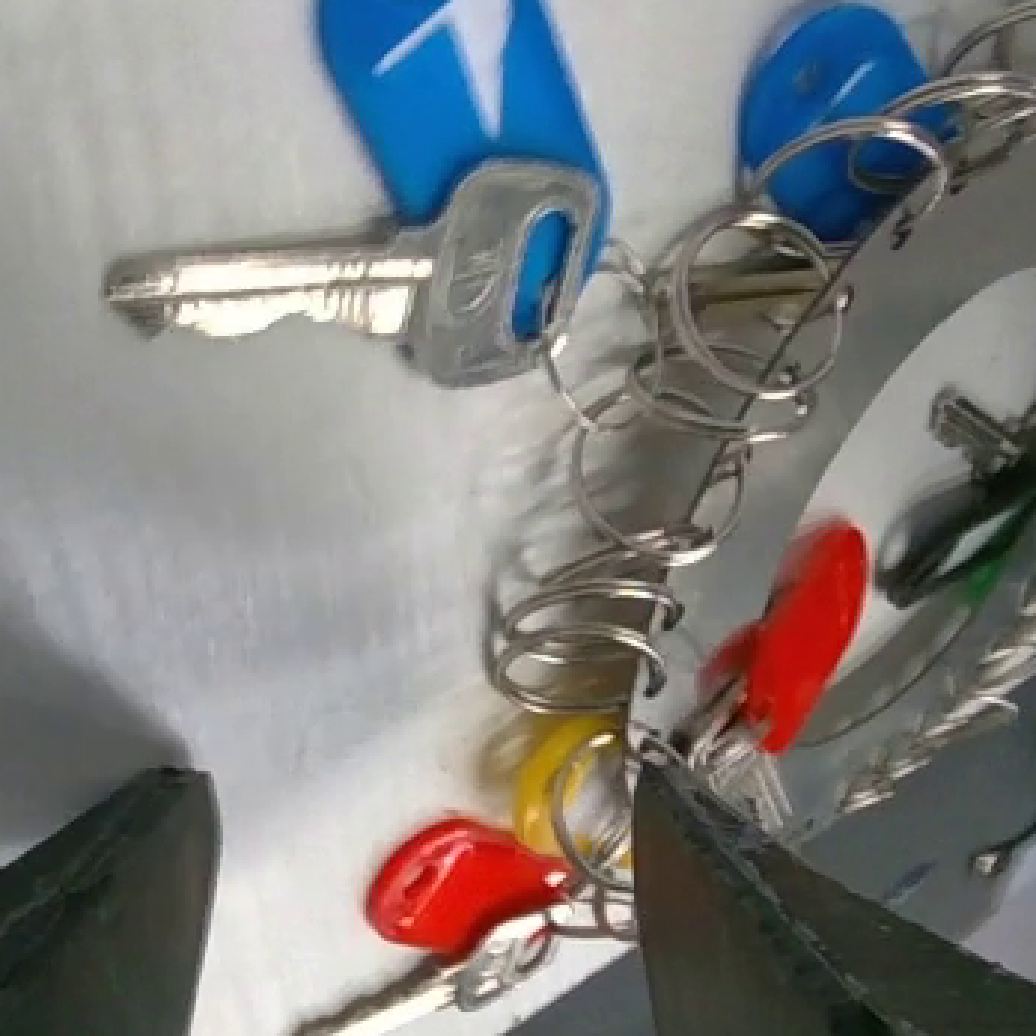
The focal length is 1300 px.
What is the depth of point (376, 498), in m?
0.154
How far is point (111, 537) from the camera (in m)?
0.134
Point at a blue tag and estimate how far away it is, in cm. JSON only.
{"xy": [439, 37], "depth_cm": 12.0}
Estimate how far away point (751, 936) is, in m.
0.093
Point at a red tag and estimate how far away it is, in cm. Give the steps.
Location: (465, 879)
Opposite edges: (377, 928), (523, 846)
Size in the image = √((523 − 377)² + (928 − 846)²) = 167 px
True size ≈ 2.6 cm
Distance = focal length × true size / size in the image = 1300 × 2.6 / 167 = 20.2 cm
